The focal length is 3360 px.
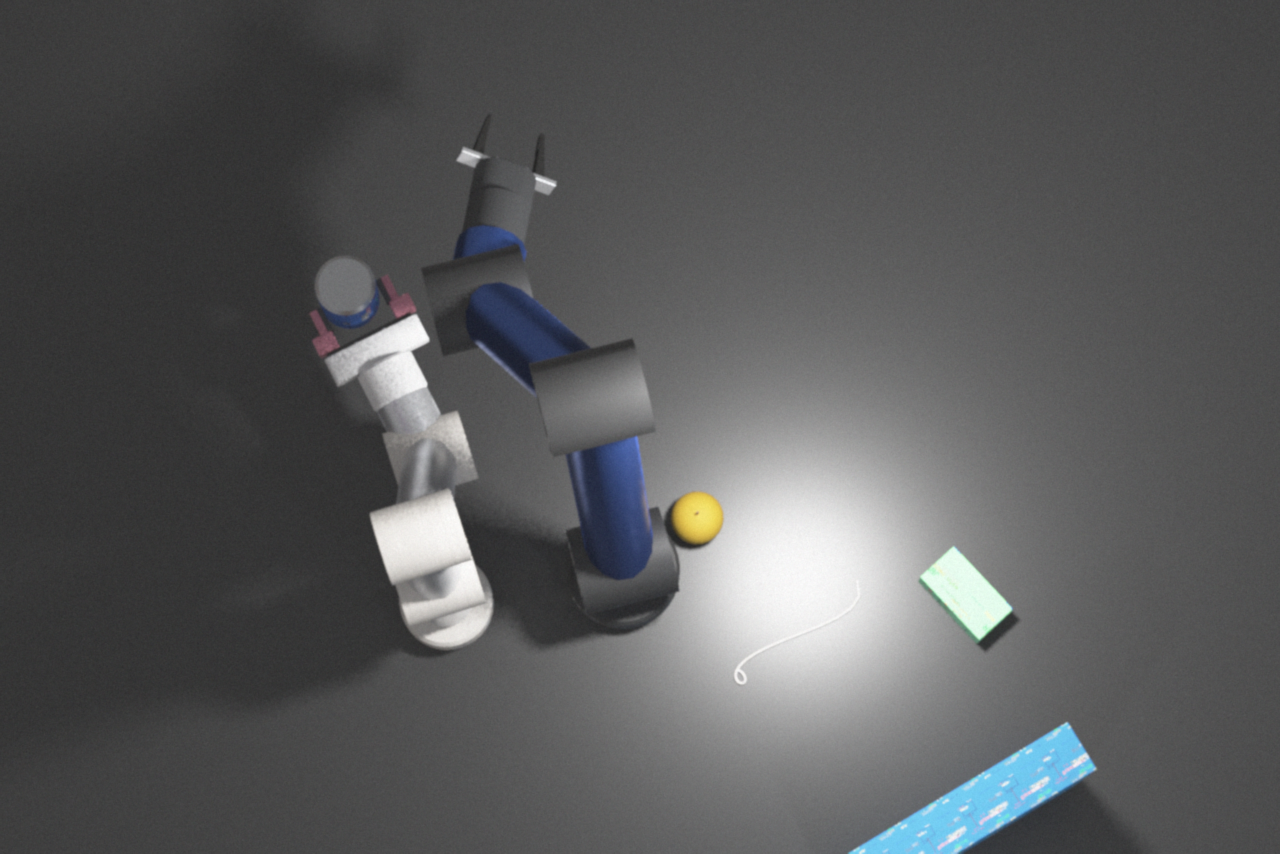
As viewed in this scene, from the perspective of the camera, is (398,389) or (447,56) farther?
(447,56)

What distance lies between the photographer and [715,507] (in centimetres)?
377.4

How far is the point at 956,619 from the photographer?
377.9 cm

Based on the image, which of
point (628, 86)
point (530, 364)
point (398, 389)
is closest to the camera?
point (530, 364)

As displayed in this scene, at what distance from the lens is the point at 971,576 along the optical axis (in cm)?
376.8

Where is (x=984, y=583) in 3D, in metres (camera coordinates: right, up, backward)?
(0.386, -0.176, -3.767)

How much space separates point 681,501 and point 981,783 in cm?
48.1

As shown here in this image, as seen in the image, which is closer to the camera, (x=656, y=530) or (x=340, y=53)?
(x=656, y=530)

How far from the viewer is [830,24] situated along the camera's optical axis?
12.901 ft

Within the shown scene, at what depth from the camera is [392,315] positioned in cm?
386.7

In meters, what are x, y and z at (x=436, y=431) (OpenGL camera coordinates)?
(-0.222, -0.005, -3.671)

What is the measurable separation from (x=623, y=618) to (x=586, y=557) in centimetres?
12.5

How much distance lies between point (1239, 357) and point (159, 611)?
4.153 ft

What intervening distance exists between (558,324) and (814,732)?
2.091ft

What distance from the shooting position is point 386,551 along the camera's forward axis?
3437 millimetres

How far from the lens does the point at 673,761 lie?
376.6cm

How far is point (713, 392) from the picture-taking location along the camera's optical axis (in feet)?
12.623
